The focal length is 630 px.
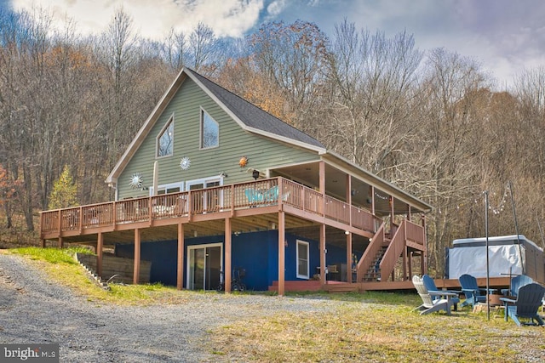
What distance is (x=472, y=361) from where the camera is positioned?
9.74 meters

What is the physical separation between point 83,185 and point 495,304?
99.9ft

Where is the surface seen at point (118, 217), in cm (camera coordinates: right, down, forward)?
(-593, 138, 2442)

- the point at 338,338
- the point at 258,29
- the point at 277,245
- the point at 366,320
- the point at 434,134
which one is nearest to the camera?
the point at 338,338

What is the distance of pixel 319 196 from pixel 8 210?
1991cm

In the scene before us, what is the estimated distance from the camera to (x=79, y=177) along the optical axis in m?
41.3

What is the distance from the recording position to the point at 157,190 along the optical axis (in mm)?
27172

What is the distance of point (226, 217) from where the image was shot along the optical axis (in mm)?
21594

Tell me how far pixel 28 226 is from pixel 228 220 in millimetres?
17998

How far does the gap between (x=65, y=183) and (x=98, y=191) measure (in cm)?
740

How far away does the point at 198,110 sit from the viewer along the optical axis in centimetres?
2655

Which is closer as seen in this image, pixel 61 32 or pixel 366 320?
pixel 366 320

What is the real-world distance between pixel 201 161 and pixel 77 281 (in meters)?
8.64

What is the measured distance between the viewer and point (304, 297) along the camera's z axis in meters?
19.9

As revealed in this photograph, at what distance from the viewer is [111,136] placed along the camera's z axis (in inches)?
1690

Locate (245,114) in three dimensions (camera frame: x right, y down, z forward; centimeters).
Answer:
(-111, -278, 2619)

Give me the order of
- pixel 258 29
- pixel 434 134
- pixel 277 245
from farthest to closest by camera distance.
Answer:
pixel 258 29 → pixel 434 134 → pixel 277 245

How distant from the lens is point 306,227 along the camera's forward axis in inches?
981

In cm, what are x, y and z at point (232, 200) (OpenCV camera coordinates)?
(-134, 64, 2147)

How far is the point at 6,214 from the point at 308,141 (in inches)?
746

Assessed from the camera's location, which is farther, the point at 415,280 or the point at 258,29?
the point at 258,29

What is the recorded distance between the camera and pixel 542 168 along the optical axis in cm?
4166

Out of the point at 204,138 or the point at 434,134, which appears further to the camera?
the point at 434,134
